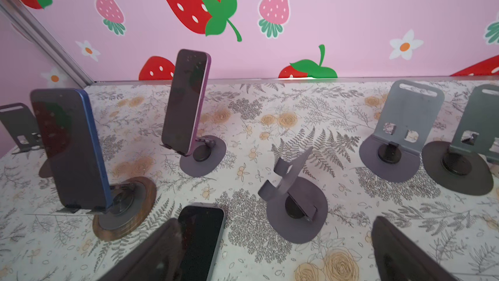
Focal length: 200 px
how long the stand @ [389, 154] is? -> The overall length of the stand @ [389, 154] works out to 13.7 cm.
what is distance of the dark phone @ [201, 218] to the camera -> Looking through the camera, the dark phone @ [201, 218] is about 28.0 cm away.
